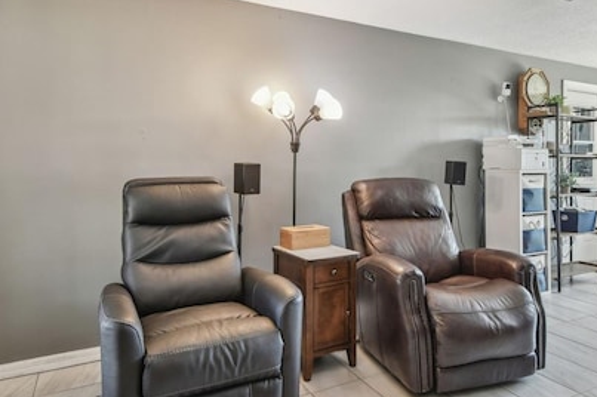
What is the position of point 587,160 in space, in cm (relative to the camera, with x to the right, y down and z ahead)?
(352, -47, 495)

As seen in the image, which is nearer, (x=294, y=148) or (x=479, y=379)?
(x=479, y=379)

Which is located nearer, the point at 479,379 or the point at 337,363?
the point at 479,379

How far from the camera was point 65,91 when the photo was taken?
98.5 inches

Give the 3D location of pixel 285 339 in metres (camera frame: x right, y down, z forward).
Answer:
(-0.05, 0.61, 1.85)

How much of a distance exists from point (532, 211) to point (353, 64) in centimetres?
215

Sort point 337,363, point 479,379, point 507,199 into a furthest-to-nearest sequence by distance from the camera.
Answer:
point 507,199
point 337,363
point 479,379

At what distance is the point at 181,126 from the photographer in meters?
2.81

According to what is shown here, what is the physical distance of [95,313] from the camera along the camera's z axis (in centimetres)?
268

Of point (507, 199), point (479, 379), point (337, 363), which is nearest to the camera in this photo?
point (479, 379)

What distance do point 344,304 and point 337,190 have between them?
112 cm

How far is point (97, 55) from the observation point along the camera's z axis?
2.56 meters

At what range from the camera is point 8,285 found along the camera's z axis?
2453mm

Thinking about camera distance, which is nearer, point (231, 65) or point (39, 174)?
point (39, 174)

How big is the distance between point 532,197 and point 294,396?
3055 mm

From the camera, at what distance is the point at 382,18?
327 centimetres

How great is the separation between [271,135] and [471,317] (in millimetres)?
1810

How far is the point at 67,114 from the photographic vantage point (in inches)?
99.0

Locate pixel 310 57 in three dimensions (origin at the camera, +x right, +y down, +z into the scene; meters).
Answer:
(0.10, -1.13, 3.23)

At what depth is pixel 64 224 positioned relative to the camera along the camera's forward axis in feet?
8.38

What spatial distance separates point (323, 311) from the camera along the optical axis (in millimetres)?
2485

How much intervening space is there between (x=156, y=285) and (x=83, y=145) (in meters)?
1.06

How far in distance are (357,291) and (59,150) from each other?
2016 millimetres
